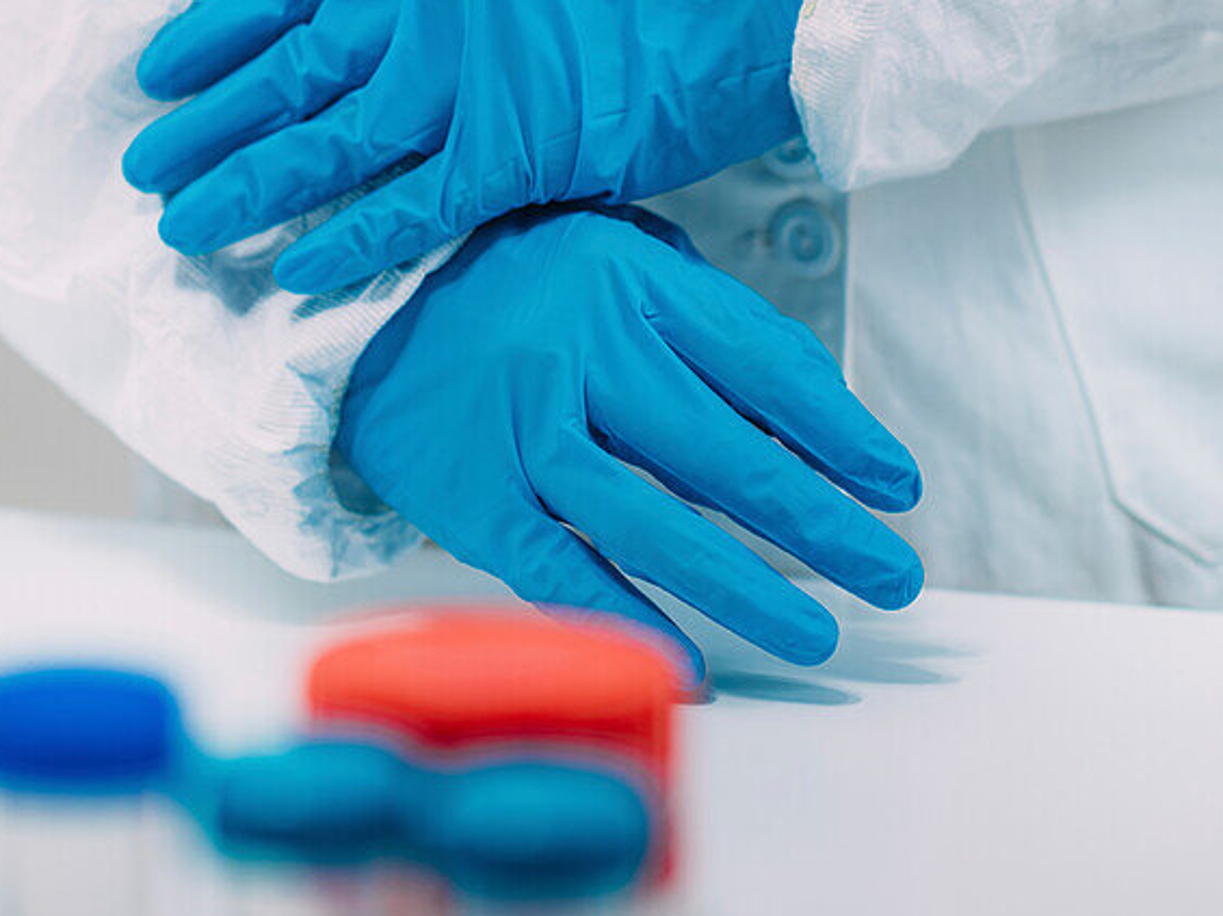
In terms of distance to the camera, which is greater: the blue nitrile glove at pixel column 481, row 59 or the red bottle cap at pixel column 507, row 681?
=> blue nitrile glove
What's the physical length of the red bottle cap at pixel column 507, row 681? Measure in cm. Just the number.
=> 6.3
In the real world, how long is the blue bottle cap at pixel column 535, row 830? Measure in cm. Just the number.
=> 3.8
